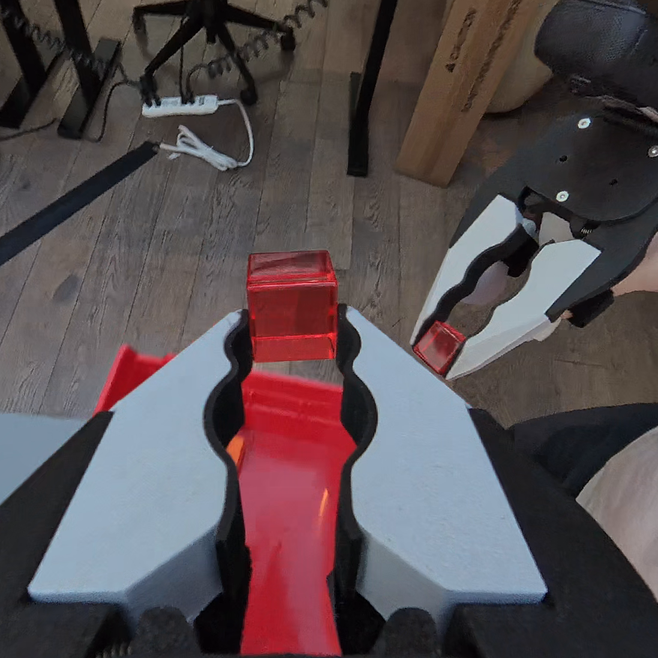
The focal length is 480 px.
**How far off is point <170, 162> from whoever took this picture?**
174.9 centimeters.

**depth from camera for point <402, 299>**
160.5 centimeters or so.

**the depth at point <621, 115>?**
Its depth is about 26.5 centimeters.

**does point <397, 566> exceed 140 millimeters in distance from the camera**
no

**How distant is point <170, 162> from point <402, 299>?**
About 96.6 centimeters, straight-line.

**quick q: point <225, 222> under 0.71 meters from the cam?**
no

